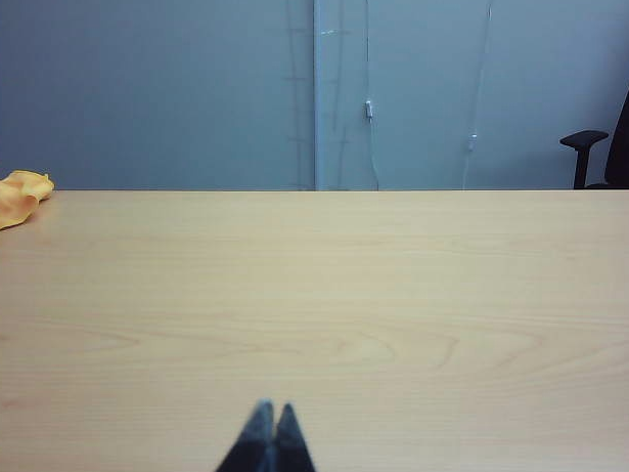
### closer one? the spot at pixel x=574, y=89 / the spot at pixel x=121, y=324
Answer in a sentence.
Of the spot at pixel x=574, y=89 and the spot at pixel x=121, y=324, the one in front from the camera's view is the spot at pixel x=121, y=324.

### I'm trying to tell which is farther from the camera, the spot at pixel x=120, y=342 or the spot at pixel x=20, y=212. Answer in a sentence.
Of the pair the spot at pixel x=120, y=342 and the spot at pixel x=20, y=212, the one farther out is the spot at pixel x=20, y=212.

### Distance of the spot at pixel x=520, y=224 from camera < 130 cm?
yes

### Judging from the image, how far is the spot at pixel x=574, y=89 from the spot at pixel x=20, y=212? Round it. Answer in a sentence.
The straight-line distance between the spot at pixel x=574, y=89 and the spot at pixel x=20, y=212 is 182 cm.

### Give me the depth of the spot at pixel x=359, y=12. Round it. Answer in a sentence.
The camera sees the spot at pixel x=359, y=12 at a depth of 165 cm.

### please estimate depth for the spot at pixel x=474, y=114
Round it. Answer in a sentence.
The distance between the lens and the spot at pixel x=474, y=114 is 177 cm.

